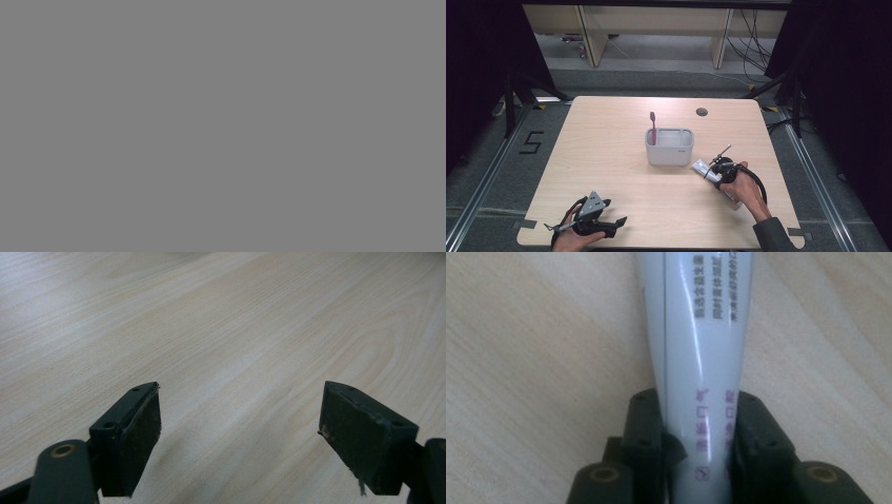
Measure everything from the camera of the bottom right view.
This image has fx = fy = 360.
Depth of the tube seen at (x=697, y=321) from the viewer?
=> 7.8 centimetres
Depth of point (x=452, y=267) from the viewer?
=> 11.2 centimetres
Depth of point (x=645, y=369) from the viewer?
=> 11.8 centimetres
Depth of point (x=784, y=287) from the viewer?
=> 12.2 centimetres
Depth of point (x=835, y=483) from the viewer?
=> 6.7 centimetres
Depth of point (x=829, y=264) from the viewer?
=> 12.4 centimetres
